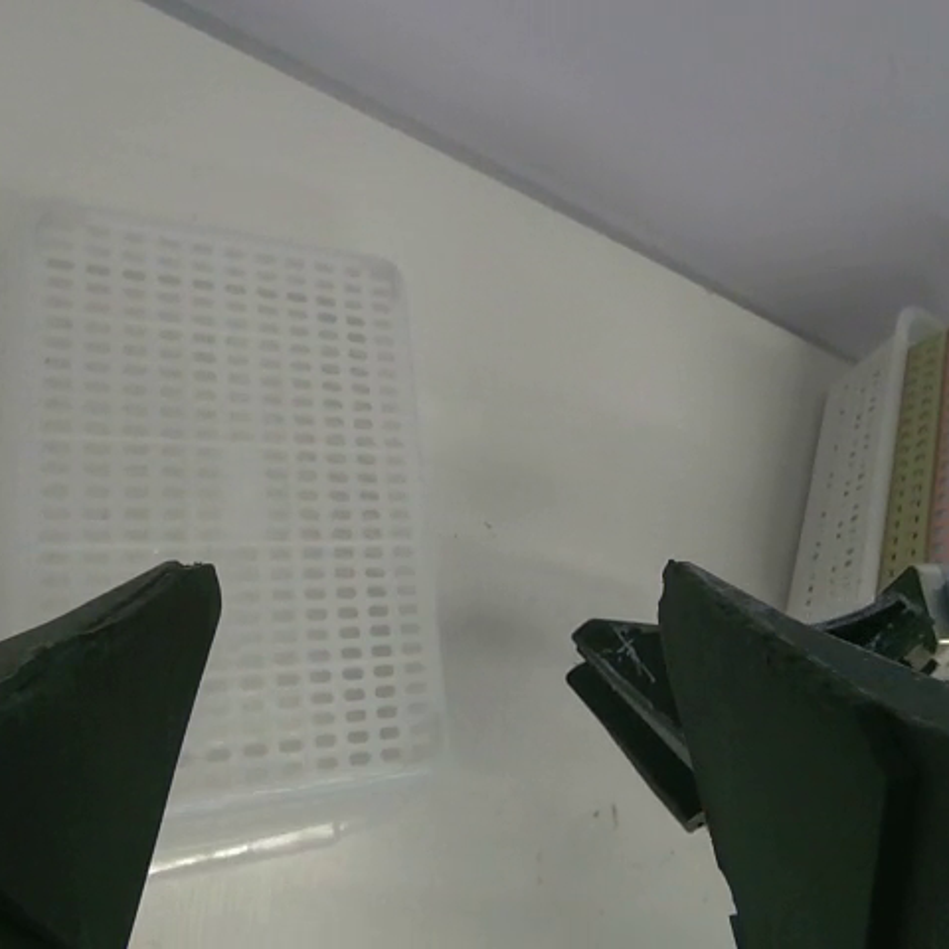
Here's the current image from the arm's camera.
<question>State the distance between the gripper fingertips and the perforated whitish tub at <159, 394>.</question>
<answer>13.9 in</answer>
